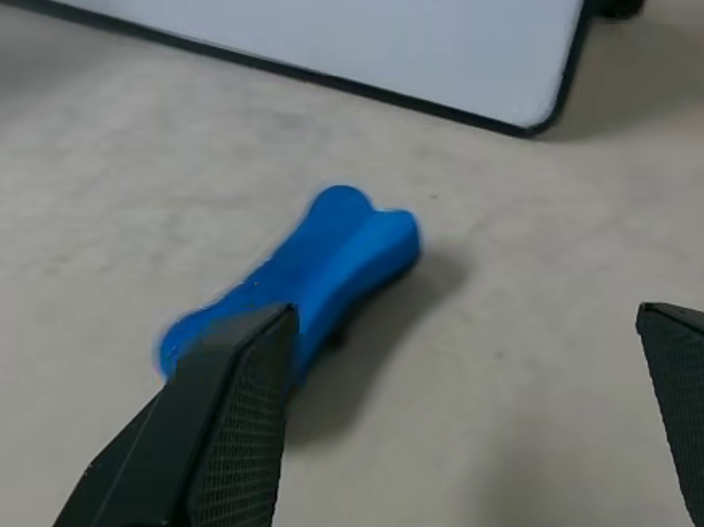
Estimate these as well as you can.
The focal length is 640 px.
1. Which one's further back, the surface at 276,179 or the surface at 139,477?
surface at 276,179
2. Which one's further back, the surface at 313,384 or the surface at 474,202?
surface at 474,202
3. Estimate how far from the lens the surface at 321,284 is. I need it in cm. Digits only.
16.5
4. What's the distance from my viewpoint to the surface at 103,295, in cm? Digits only.
19.0
